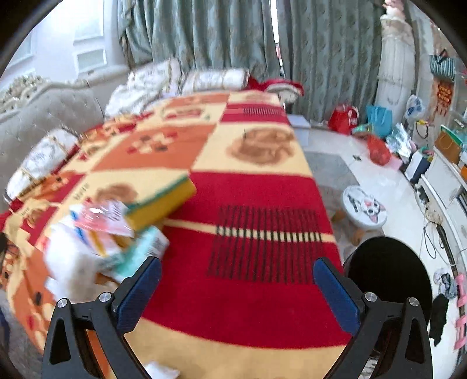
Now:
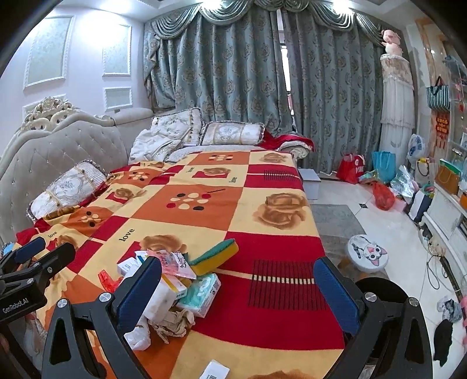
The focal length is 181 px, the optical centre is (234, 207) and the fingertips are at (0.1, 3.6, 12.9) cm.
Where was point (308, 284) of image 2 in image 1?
[300, 242]
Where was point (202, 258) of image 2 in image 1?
[137, 203]
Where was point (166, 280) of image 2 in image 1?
[95, 241]
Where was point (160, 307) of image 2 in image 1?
[77, 281]
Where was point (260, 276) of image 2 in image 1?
[229, 229]
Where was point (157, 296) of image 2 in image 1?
[72, 266]
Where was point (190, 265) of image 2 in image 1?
[124, 217]
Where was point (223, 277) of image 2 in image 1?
[175, 231]
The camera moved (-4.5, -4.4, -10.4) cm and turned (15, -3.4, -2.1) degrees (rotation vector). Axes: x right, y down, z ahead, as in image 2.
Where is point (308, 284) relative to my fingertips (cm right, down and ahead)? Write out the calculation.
Match in image 1: (300, 242)
Lens distortion: too large to triangulate
Estimated depth ≈ 29.6 cm
Right of the camera ≈ 13.9 cm
Down from the camera ≈ 14.6 cm
From the fingertips = (right, down, depth) − fingertips = (13.9, 14.6, 29.6) − (0.1, 3.6, 12.9) = (13.8, 11.0, 16.7) cm
Between the fingers? no
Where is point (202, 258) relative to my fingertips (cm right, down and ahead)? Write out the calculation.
Match in image 1: (137, 203)
Lens distortion: too large to triangulate
Estimated depth ≈ 29.0 cm
Right of the camera ≈ -5.3 cm
Down from the camera ≈ 8.5 cm
From the fingertips = (right, down, depth) − fingertips = (-5.3, 8.5, 29.0) − (0.1, 3.6, 12.9) = (-5.4, 4.9, 16.1) cm
Between the fingers? no
